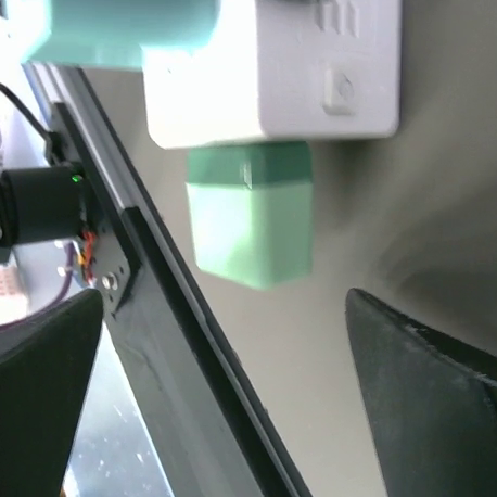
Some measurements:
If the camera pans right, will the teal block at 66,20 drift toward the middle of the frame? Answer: No.
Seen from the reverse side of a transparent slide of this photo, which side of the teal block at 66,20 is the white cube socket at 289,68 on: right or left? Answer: Left.
